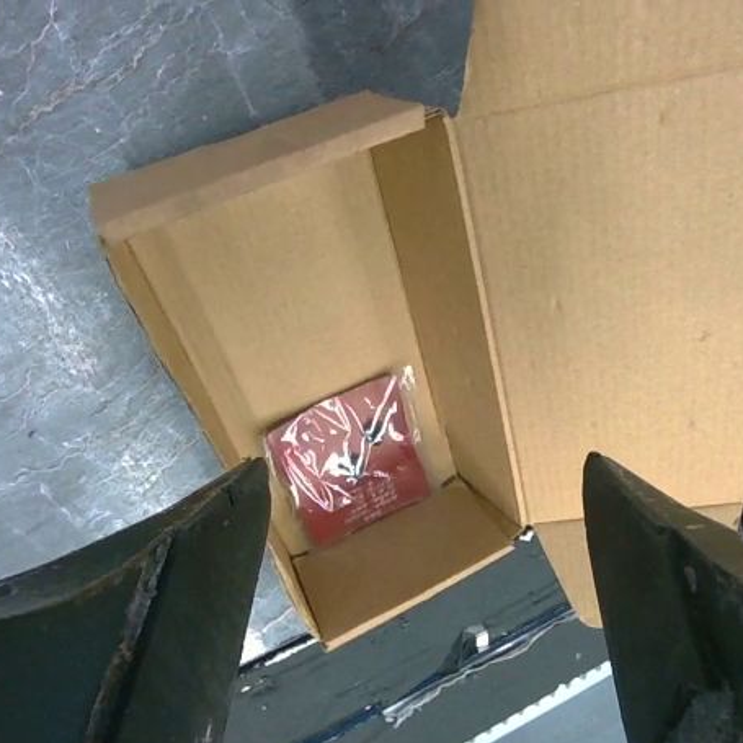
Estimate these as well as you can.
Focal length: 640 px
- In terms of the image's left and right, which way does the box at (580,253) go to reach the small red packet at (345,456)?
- Left
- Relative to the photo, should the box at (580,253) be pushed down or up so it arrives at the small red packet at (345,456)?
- Down
